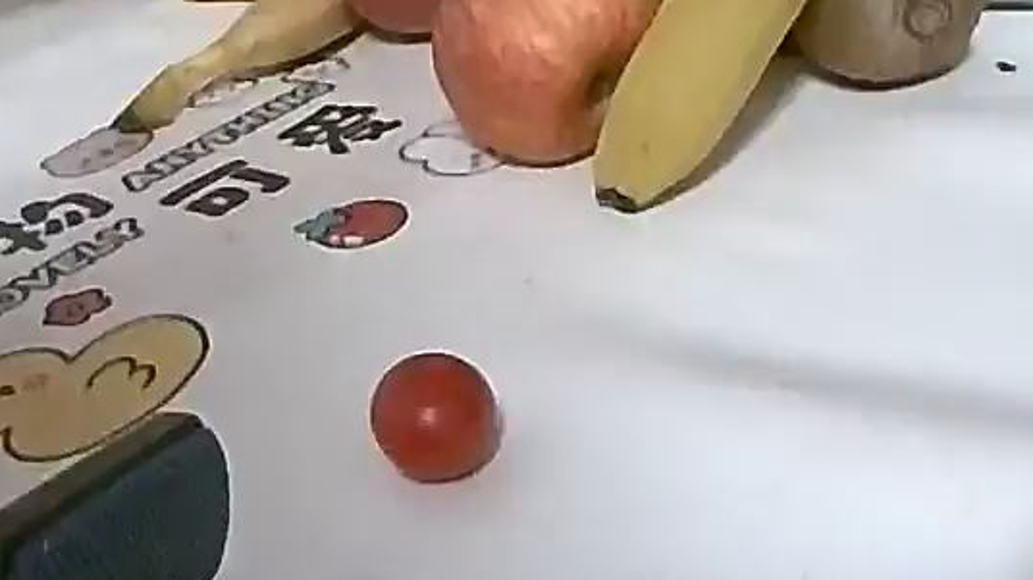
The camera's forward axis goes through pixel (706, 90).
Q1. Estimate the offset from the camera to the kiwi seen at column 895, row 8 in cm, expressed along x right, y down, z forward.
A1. [5.7, -2.1, 40.9]

